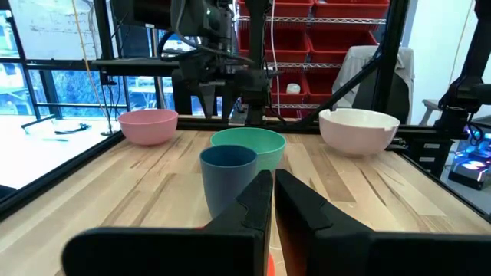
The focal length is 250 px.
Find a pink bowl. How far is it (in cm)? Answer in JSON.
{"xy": [149, 126], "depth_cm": 57.8}
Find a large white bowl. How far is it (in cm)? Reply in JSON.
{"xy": [358, 130], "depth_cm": 53.7}
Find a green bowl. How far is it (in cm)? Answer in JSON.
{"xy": [259, 139], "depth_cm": 49.3}
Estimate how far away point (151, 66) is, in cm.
105.3
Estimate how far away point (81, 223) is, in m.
0.355
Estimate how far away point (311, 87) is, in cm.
221.1
